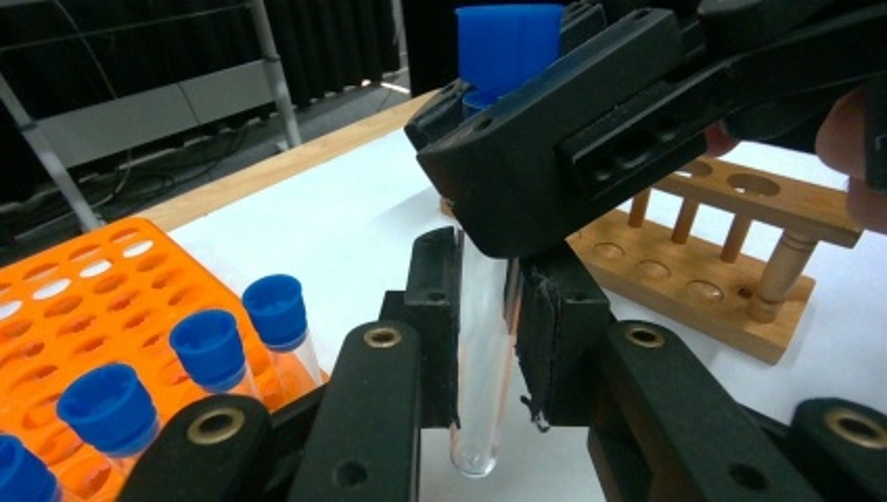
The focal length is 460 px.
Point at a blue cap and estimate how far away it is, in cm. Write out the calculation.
Location: (273, 295)
Endpoints: (268, 276), (283, 350)
Apparent span = sqrt((283 - 268)**2 + (350 - 276)**2) = 76 px
Actual span ~ 2.2 cm
Distance = focal length * actual span / apparent span = 460 * 2.2 / 76 = 13.3 cm
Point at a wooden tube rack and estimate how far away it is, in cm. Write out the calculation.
Location: (735, 295)
Endpoints: (676, 318), (745, 168)
Apparent span = sqrt((745 - 676)**2 + (318 - 168)**2) = 165 px
Actual span ~ 8.9 cm
Distance = focal length * actual span / apparent span = 460 * 8.9 / 165 = 24.8 cm
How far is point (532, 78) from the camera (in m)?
0.07
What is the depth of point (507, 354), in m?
0.09
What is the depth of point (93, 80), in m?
1.57
